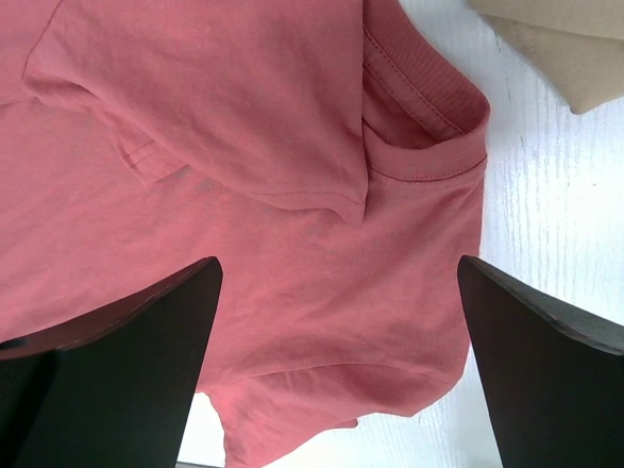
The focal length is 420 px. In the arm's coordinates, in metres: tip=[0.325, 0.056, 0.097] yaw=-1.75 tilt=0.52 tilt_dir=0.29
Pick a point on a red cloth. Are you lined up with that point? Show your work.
Red cloth: pixel (332, 190)
Going straight down, the gripper lands at: (374, 196)
Offset right in the image ~ -0.022 m
Offset up in the image ~ 0.001 m
Image right, in the arm's axes = (cos(yaw), sin(yaw)) = (cos(-1.75), sin(-1.75)) = (-0.178, -0.984)
Image up, in the arm's axes = (-sin(yaw), cos(yaw)) = (0.984, -0.178)
Move = offset right * image right + offset up * image up = -0.022 * (-0.178, -0.984) + 0.001 * (0.984, -0.178) = (0.005, 0.021) m
New position = tip + move = (0.325, 0.056) + (0.005, 0.021) = (0.330, 0.077) m
Distance to move = sqrt(0.005**2 + 0.021**2) = 0.022 m
Lined up (within 0.02 m)? 0.022 >= 0.02, so no
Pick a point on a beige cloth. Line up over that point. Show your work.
Beige cloth: pixel (593, 20)
Going straight down, the gripper lands at: (374, 196)
Offset right in the image ~ 0.083 m
Offset up in the image ~ 0.080 m
Image right, in the arm's axes = (cos(yaw), sin(yaw)) = (cos(-1.75), sin(-1.75)) = (-0.178, -0.984)
Image up, in the arm's axes = (-sin(yaw), cos(yaw)) = (0.984, -0.178)
Move = offset right * image right + offset up * image up = 0.083 * (-0.178, -0.984) + 0.080 * (0.984, -0.178) = (0.064, -0.096) m
New position = tip + move = (0.325, 0.056) + (0.064, -0.096) = (0.389, -0.040) m
Distance to move = sqrt(0.064**2 + (-0.096)**2) = 0.115 m
Lined up before moving (within 0.02 m)? 0.115 >= 0.02, so no
